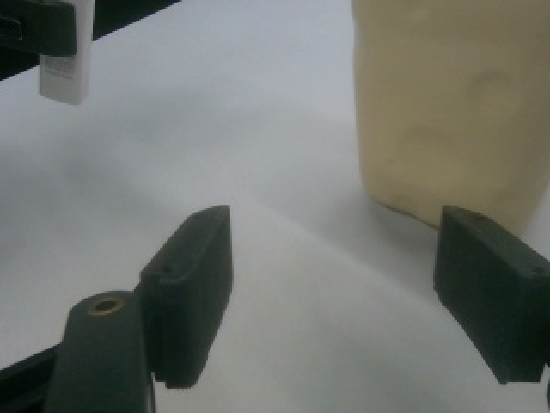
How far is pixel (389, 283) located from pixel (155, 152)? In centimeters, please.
18.6 centimetres
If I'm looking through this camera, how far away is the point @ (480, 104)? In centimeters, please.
11.8 centimetres
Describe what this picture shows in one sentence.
A gripper is open above a plain pale surface, with a cream-yellow object at the upper right and a small white item at the upper left.
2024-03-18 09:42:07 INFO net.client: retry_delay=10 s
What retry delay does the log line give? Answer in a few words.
10 s
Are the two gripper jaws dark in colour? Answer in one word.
Yes
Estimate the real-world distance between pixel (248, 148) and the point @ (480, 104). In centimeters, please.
15.9 centimetres
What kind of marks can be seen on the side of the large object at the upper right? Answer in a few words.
Shallow rounded dents
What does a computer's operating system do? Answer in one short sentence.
It manages the computer's hardware and runs its programs.
